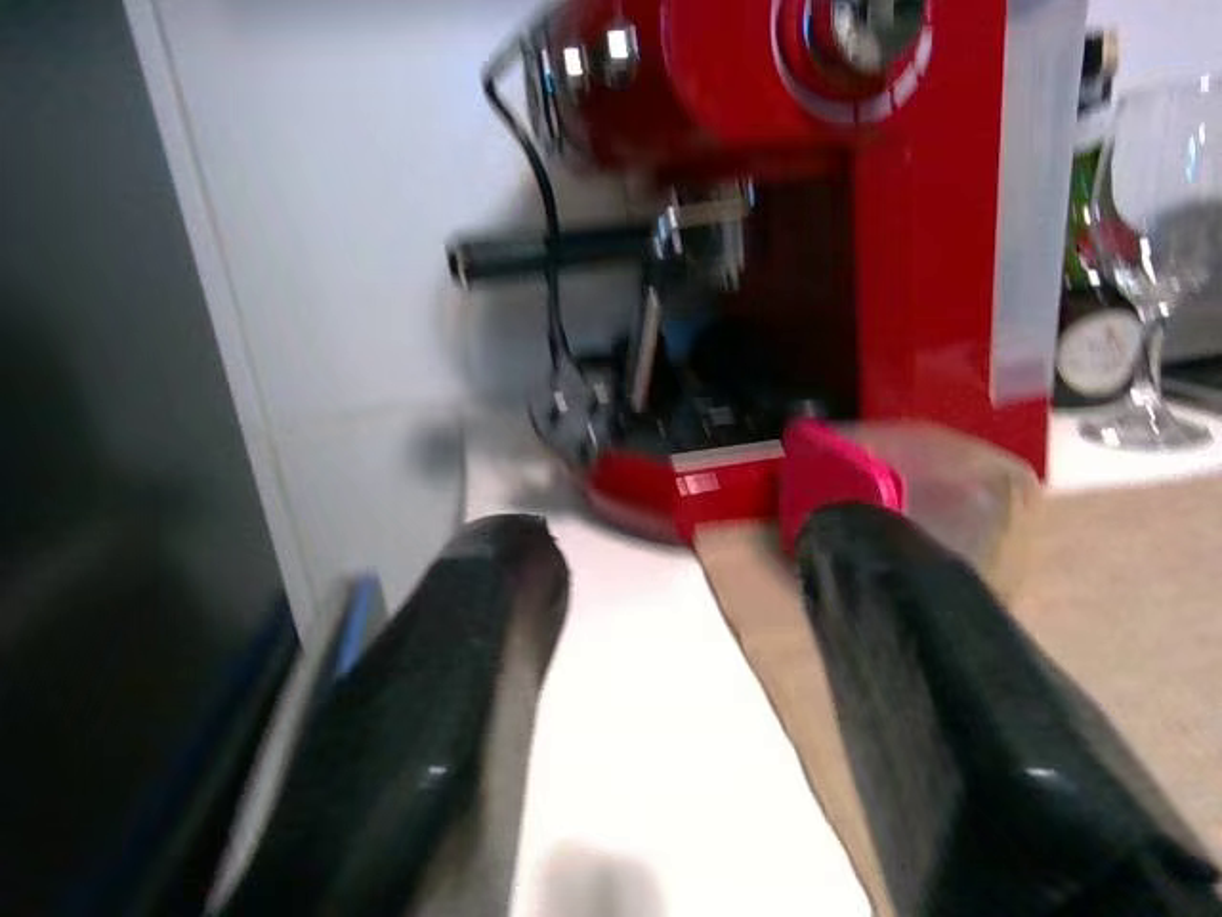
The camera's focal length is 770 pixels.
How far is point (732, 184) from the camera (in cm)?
37.6
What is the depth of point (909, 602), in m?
0.072
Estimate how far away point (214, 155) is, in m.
0.527
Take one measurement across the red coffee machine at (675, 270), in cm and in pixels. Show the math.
Real size ≈ 31.9 cm
Endpoints: (453, 270), (1058, 270)
Apparent size = 1058 - 453 = 605 px
